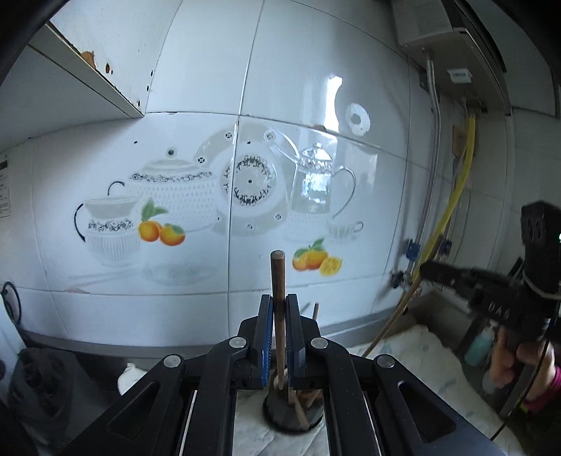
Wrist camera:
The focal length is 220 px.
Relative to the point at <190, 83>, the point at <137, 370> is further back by 7.1 cm.
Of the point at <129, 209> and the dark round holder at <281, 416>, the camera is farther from the dark round holder at <281, 416>.
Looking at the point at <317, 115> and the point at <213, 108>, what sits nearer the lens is the point at <213, 108>.
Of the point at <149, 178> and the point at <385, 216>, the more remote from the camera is the point at <385, 216>.
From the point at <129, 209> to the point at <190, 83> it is 20.3 cm.
